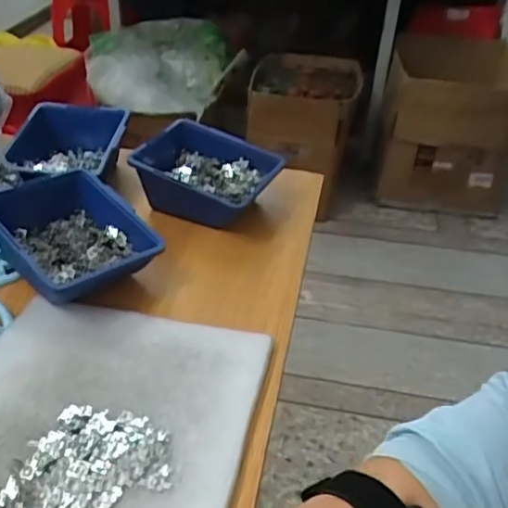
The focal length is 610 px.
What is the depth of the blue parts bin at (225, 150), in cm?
66.5
